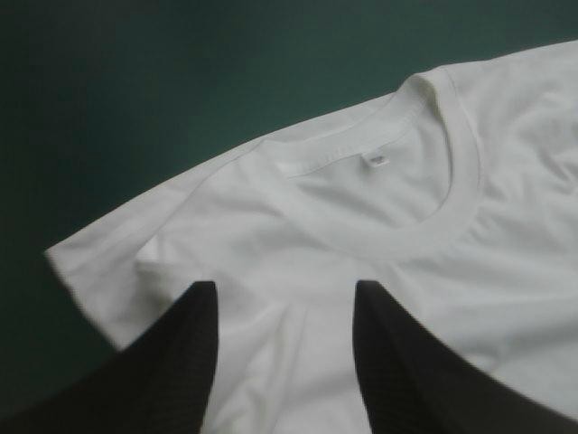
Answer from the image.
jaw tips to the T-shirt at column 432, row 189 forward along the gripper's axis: 21.4 centimetres.
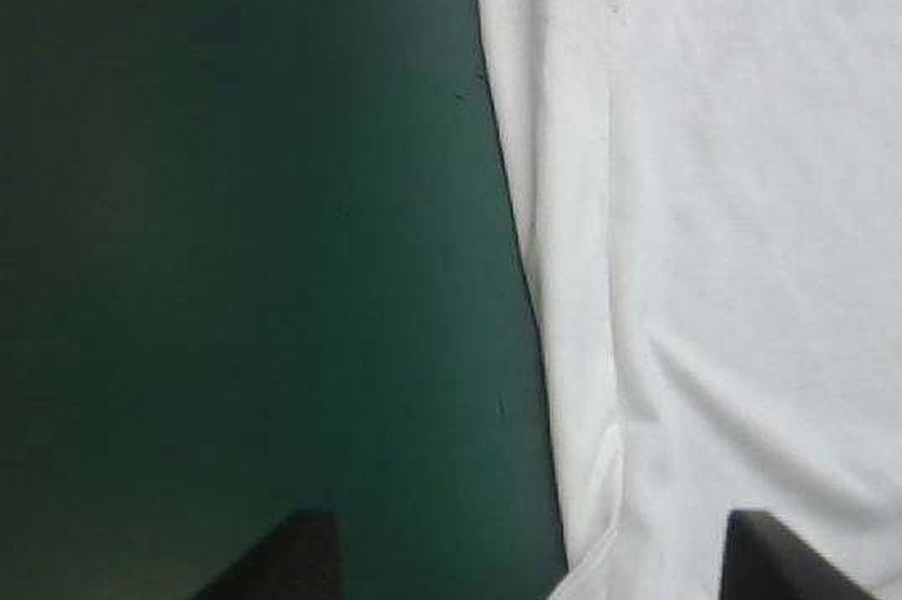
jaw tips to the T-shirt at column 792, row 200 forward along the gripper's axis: 23.8 centimetres.
